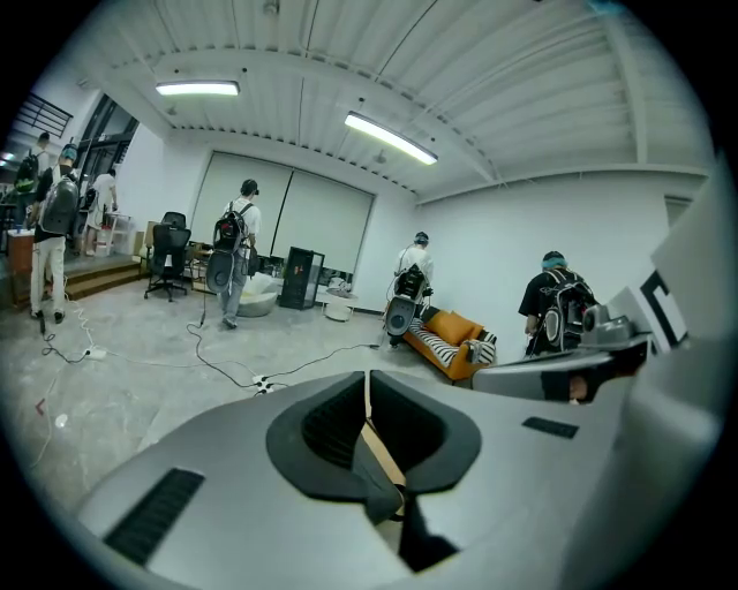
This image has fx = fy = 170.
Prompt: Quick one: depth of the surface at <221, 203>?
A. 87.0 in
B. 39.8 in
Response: A

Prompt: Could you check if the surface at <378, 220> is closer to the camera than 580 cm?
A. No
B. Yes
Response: B

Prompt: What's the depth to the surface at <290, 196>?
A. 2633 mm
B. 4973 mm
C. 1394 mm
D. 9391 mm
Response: A

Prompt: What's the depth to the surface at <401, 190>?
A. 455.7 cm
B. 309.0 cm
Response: B

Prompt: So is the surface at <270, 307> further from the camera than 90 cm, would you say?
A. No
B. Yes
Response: B

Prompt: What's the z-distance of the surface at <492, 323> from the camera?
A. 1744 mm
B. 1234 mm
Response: A

